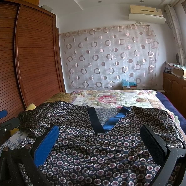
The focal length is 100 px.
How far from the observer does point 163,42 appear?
156.5cm

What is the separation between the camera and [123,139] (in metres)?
0.254

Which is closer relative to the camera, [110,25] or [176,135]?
[176,135]

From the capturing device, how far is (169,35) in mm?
1434

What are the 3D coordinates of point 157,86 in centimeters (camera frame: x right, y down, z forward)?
(149.5, -17.4, 189.9)

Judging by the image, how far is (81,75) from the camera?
7.519 ft

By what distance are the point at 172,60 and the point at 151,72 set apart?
694mm

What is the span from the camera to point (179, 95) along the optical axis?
117.5 centimetres

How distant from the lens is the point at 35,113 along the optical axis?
38.4 cm

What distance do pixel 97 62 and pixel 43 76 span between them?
134.6 cm

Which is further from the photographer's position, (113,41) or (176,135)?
(113,41)

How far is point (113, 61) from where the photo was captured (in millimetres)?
2030

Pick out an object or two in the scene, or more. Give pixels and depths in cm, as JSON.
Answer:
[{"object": "curtain", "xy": [109, 57], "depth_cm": 202.1}]

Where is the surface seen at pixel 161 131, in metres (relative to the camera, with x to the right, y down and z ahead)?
(0.226, 0.124, 0.243)

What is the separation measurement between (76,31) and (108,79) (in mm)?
1435

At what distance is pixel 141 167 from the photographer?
14.8 centimetres

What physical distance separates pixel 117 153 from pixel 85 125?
6.58 inches

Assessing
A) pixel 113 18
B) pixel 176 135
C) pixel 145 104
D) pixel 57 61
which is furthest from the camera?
pixel 113 18
